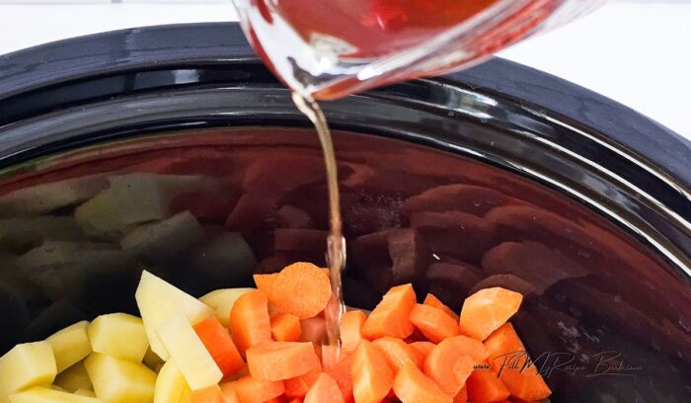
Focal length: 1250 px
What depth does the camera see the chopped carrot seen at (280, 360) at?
It's 0.562 m away.
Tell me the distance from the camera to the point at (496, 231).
Looks like 0.546 m.
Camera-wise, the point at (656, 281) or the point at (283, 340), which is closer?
The point at (656, 281) sits closer.
